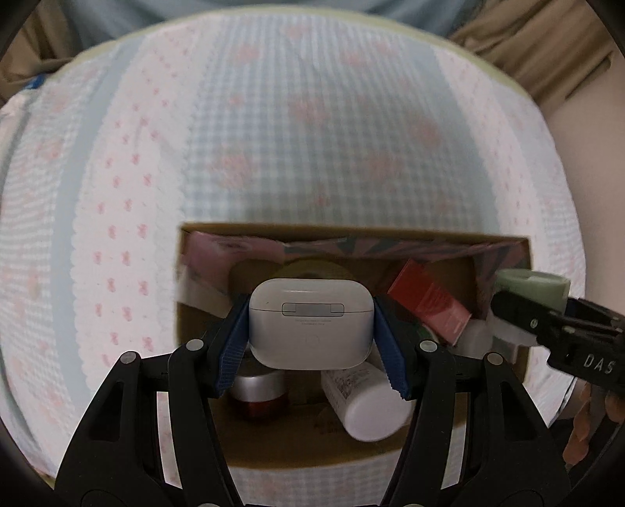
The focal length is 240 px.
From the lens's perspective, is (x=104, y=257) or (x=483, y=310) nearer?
(x=104, y=257)

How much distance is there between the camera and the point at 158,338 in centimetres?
17.7

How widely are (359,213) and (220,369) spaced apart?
0.635 ft

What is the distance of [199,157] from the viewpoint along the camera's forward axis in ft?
0.694

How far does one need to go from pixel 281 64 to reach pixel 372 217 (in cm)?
23.2

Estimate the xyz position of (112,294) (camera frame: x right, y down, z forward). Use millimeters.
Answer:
(-195, 49, 173)

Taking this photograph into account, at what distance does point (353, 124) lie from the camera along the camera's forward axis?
248 millimetres

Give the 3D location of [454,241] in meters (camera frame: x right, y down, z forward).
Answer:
(0.110, -0.002, 0.164)

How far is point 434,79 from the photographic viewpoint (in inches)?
11.75

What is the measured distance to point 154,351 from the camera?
0.569ft

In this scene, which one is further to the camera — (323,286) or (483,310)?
(483,310)

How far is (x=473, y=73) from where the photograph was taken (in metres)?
0.338

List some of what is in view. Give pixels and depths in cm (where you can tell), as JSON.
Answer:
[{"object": "green jar", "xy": [531, 284]}, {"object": "silver lid", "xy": [257, 394], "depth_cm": 15.7}, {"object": "white bottle", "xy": [367, 405], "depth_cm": 11.8}, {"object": "wall", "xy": [597, 175]}, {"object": "red packet", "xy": [430, 303], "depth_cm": 19.8}, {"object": "open cardboard box", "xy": [352, 233], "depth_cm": 13.9}]

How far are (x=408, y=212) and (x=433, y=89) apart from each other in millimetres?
236

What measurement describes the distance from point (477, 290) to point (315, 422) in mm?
236

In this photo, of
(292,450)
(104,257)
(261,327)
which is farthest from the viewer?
(104,257)

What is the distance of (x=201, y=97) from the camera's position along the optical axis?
22.3cm

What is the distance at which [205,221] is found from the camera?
0.665ft
